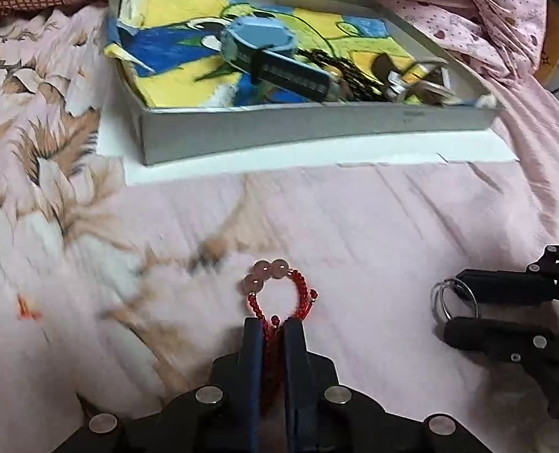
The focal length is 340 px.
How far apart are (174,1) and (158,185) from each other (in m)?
0.247

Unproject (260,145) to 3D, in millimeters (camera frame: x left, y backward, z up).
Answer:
(11, -193, 47)

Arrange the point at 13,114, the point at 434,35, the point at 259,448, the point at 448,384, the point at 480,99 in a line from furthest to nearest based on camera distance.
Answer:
1. the point at 434,35
2. the point at 480,99
3. the point at 13,114
4. the point at 448,384
5. the point at 259,448

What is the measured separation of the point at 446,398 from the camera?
0.402 feet

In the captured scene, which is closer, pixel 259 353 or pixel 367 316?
pixel 259 353

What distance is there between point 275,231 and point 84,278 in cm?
8.7

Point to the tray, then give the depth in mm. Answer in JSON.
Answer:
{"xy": [311, 128], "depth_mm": 197}

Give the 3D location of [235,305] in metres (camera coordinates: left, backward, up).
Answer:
(0.017, -0.128, -0.030)

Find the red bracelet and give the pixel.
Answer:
[281, 289]

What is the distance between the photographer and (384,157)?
0.721 ft

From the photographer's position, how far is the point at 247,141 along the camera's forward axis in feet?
0.605

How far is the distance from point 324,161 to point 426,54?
278mm

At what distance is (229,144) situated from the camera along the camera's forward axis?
0.592ft

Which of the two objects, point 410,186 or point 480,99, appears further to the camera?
point 480,99

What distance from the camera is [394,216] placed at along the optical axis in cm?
18.5

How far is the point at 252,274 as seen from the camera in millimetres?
139

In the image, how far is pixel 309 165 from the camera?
0.641 feet

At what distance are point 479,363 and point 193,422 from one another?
0.139 meters

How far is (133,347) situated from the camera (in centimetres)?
10.8
